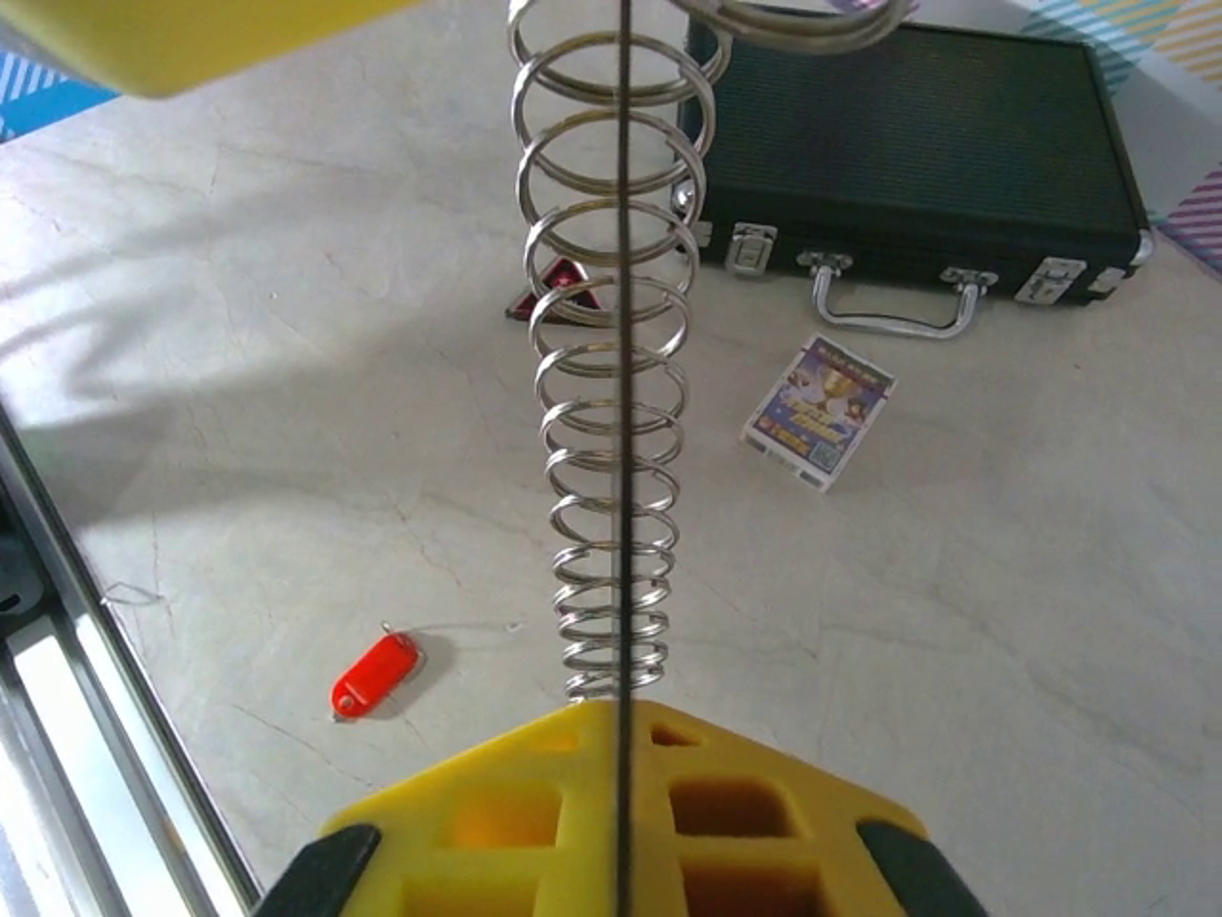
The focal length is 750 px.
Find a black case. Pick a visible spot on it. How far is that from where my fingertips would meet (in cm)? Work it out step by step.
Where the fingertips would meet: at (614, 744), depth ≈ 9.3 cm
Black case: at (898, 153), depth ≈ 47.9 cm
Ahead = object depth - fingertip depth = 47.9 - 9.3 = 38.6 cm
Right of the fingertips ≈ 18.9 cm
Down from the fingertips ≈ -23.2 cm
Total distance = √(ahead² + right² + down²) = √(38.6² + 18.9² + (-23.2)²) = 48.8 cm
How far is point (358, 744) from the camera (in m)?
0.369
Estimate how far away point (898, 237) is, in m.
0.464
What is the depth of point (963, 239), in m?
0.461
